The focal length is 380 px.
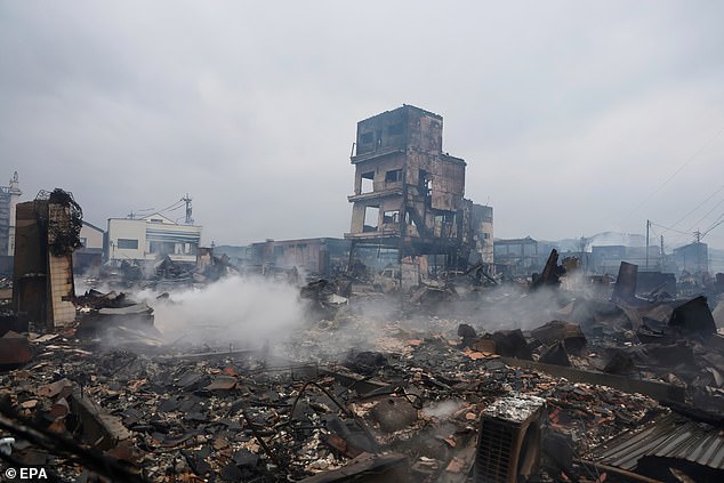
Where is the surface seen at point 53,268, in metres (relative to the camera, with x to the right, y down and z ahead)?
(-7.60, 0.67, 9.31)

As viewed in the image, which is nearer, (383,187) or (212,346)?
(212,346)

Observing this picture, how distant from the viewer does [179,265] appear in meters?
29.0

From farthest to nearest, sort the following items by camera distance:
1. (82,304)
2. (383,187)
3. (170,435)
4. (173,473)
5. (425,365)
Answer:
(383,187) > (82,304) > (425,365) > (170,435) > (173,473)

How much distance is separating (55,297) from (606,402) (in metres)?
12.0

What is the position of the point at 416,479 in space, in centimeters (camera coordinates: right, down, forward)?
(57, 249, 396)

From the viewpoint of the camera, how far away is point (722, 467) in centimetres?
338

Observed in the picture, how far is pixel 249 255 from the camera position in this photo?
188 ft

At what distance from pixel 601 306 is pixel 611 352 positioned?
4470 mm

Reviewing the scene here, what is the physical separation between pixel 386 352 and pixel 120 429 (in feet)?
20.4

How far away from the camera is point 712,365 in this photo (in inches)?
300

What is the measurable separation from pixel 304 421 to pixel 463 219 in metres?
25.6

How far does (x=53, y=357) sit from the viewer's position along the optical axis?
7.27m

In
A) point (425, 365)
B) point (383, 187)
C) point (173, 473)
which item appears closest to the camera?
point (173, 473)

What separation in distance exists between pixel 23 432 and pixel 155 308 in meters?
12.8

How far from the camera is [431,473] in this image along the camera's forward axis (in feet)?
13.1

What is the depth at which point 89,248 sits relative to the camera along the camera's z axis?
46.9 m

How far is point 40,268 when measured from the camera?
30.9 ft

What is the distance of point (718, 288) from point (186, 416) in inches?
1245

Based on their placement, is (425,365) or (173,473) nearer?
(173,473)

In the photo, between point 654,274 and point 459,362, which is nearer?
point 459,362

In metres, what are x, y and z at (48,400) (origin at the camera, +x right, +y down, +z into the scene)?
(-4.32, 2.19, 5.22)

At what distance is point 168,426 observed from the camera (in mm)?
4805
